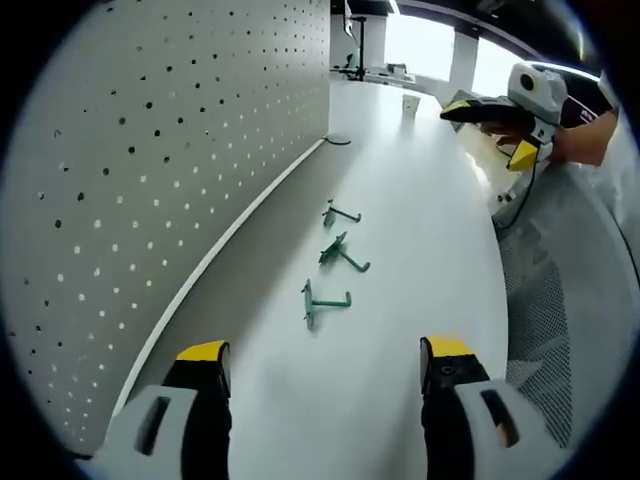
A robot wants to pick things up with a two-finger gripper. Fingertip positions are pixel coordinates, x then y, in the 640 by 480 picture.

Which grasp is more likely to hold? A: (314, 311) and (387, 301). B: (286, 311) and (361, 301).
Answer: B

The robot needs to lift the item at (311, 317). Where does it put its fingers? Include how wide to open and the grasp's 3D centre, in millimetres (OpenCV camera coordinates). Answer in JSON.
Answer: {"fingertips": [[294, 309], [355, 305]], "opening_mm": 56, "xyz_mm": [1, 58, 185]}

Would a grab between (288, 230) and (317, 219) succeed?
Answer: No

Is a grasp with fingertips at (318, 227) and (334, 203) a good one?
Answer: Yes

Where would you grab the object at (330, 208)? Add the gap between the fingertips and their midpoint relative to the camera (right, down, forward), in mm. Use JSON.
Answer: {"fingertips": [[315, 218], [341, 208]], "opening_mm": 38, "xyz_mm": [7, -38, 265]}

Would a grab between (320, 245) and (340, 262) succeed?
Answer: Yes

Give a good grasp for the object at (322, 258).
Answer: [[329, 280], [341, 227]]

